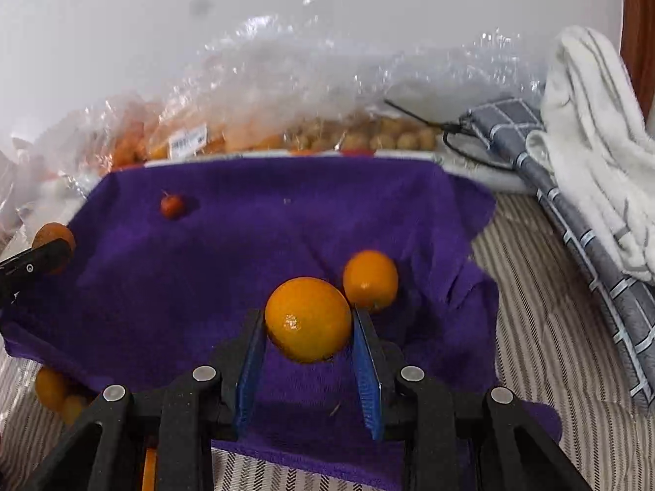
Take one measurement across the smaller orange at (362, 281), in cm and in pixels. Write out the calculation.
Physical span: about 3.0 cm
Edges: (343, 281), (398, 281)
Apparent span = 398 - 343 = 55 px
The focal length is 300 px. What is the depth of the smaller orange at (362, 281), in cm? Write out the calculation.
Depth = focal length * physical span / apparent span = 300 * 3.0 / 55 = 16.4 cm
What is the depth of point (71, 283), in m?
0.212
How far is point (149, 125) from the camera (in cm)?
32.5
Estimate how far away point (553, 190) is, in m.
0.166
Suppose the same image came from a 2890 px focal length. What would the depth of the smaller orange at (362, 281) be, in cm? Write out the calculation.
Depth = focal length * physical span / apparent span = 2890 * 3.0 / 55 = 157.6 cm
